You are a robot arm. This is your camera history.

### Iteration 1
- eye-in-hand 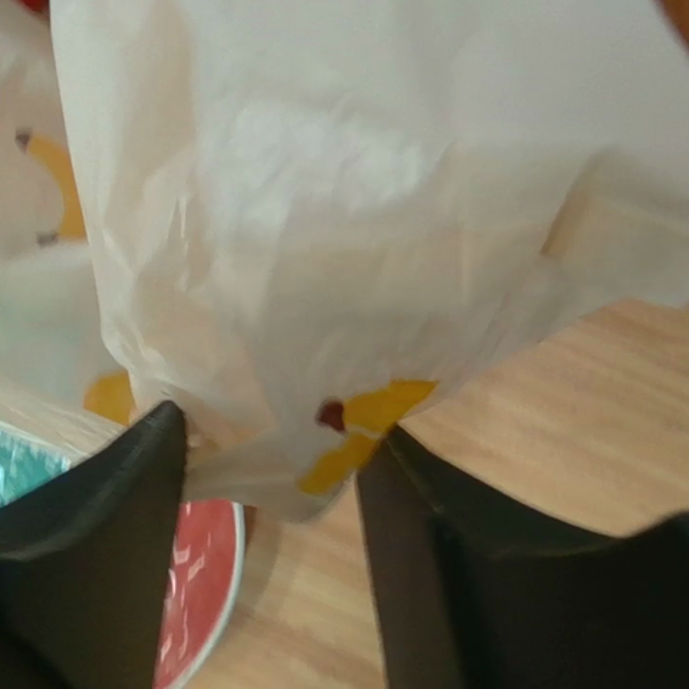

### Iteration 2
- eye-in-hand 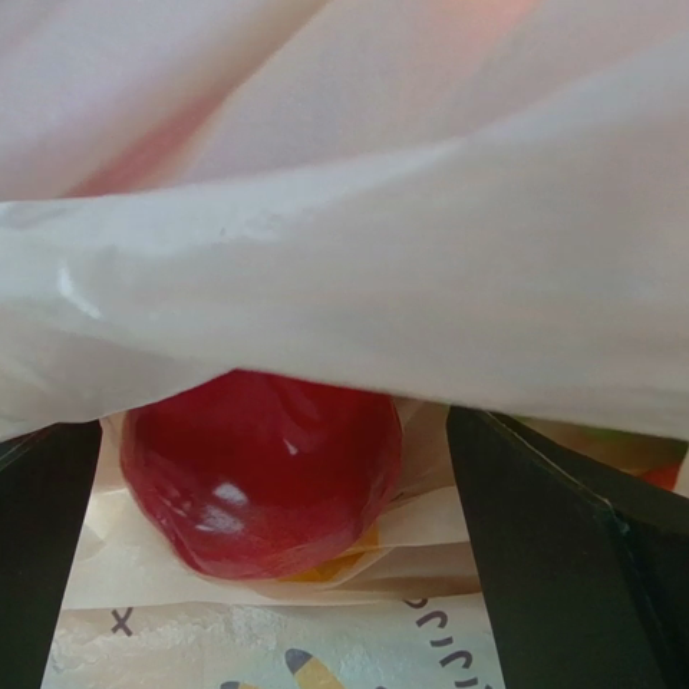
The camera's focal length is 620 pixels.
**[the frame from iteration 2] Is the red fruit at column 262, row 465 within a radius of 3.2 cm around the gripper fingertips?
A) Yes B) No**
A)

